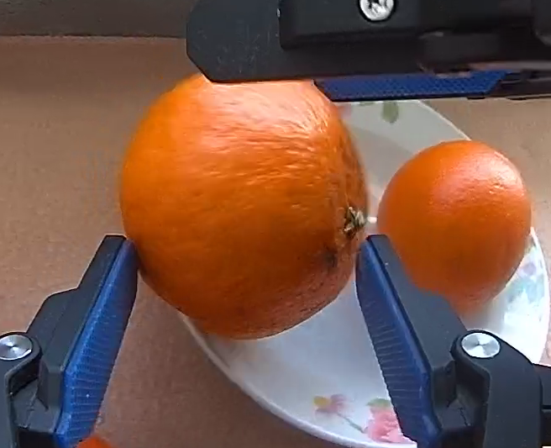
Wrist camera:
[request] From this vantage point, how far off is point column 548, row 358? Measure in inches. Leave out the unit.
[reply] 9.1
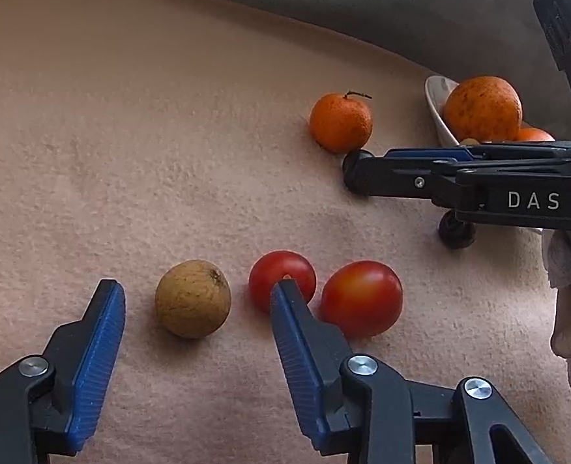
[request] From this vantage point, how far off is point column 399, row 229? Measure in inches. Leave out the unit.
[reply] 8.6
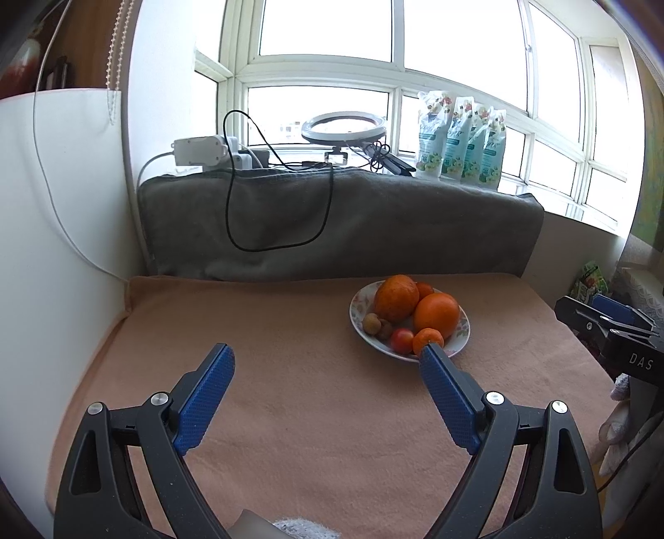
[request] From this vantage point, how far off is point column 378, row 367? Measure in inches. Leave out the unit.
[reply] 11.9
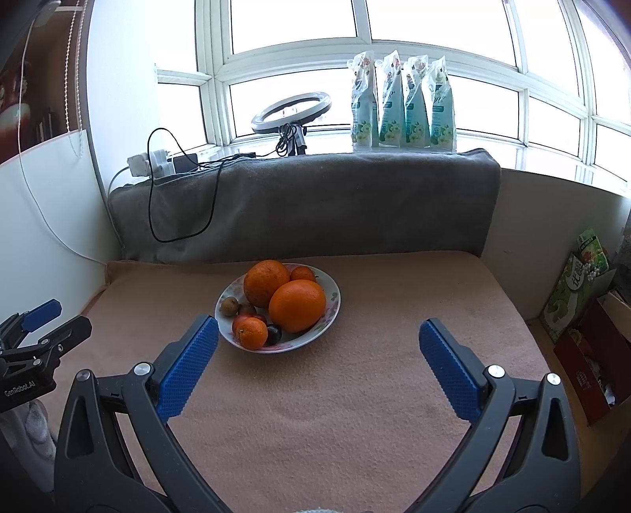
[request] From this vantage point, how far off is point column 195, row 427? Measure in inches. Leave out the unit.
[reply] 7.4
